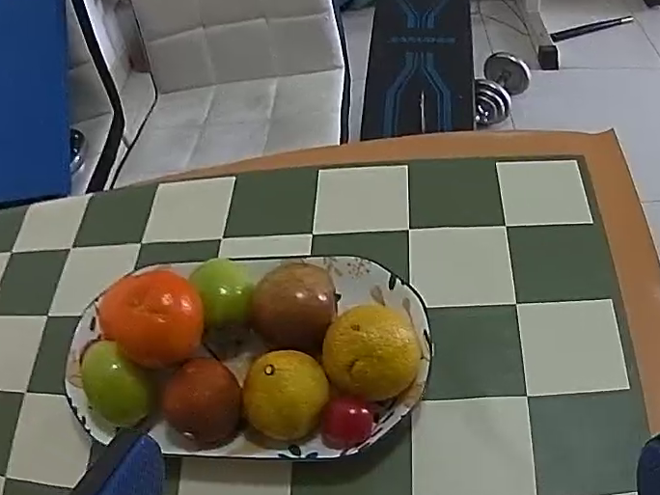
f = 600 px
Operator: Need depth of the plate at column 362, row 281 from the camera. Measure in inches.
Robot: The depth is 17.2 in.
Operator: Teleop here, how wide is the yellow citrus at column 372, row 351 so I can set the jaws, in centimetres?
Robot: 6.0 cm wide.
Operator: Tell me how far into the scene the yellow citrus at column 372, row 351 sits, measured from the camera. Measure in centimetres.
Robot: I'd say 35.2 cm.
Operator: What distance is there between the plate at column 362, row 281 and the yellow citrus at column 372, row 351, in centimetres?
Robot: Close to 9.5 cm.
